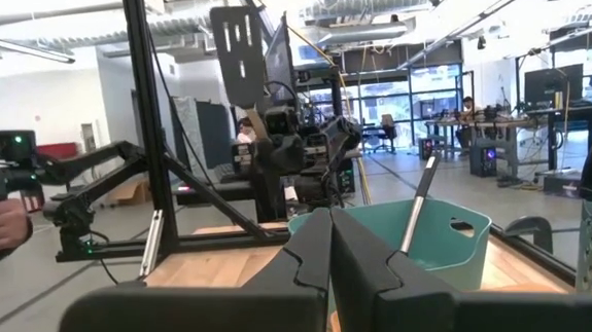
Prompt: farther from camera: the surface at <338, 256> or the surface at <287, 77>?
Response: the surface at <287, 77>

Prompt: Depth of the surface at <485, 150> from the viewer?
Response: approx. 14.7 feet

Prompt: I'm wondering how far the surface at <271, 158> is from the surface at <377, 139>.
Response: approx. 16.4 feet

